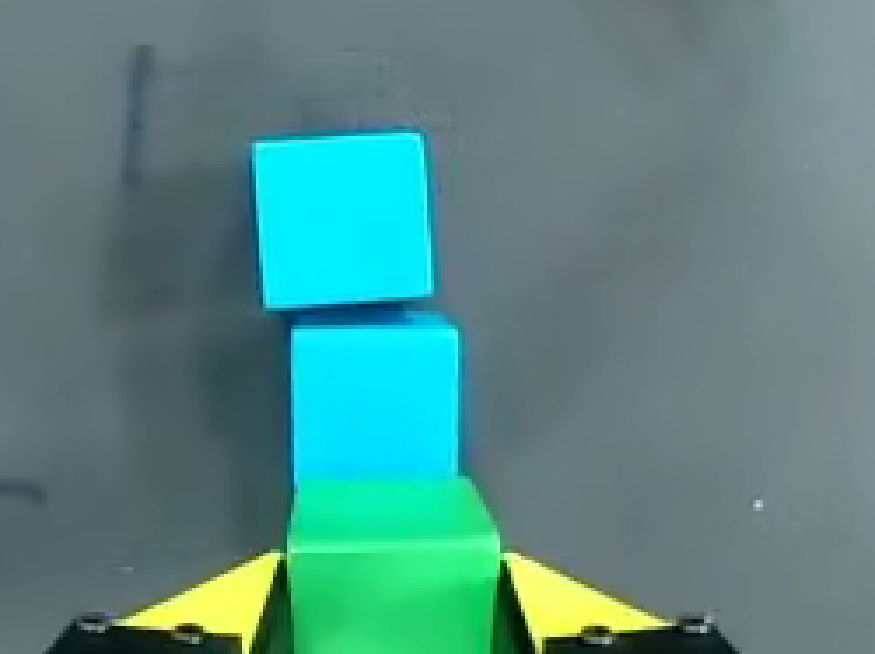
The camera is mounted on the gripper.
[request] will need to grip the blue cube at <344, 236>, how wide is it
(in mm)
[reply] 30 mm
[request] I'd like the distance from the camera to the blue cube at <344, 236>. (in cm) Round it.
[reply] 13 cm
